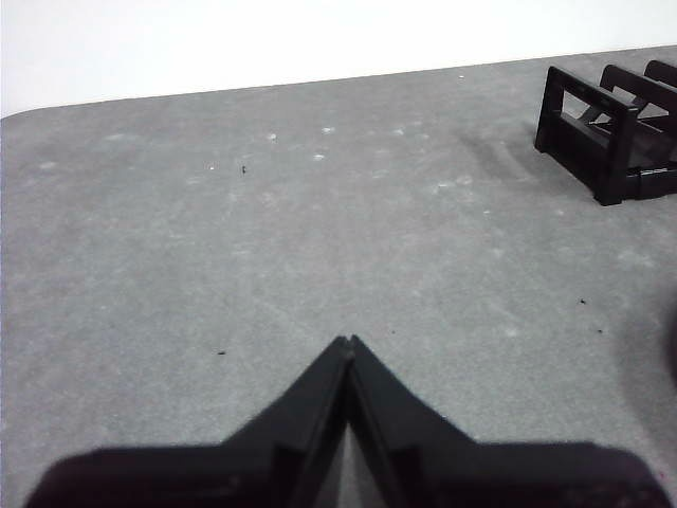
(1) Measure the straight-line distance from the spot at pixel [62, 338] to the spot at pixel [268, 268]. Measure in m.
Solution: approximately 0.131 m
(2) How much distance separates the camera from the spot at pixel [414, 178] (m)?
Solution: approximately 0.438 m
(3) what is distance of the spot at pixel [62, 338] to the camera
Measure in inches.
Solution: approximately 11.4 in
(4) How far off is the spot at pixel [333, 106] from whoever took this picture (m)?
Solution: approximately 0.613 m
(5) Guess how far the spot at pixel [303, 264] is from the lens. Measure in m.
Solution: approximately 0.339 m
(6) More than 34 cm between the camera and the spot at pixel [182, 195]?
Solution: yes
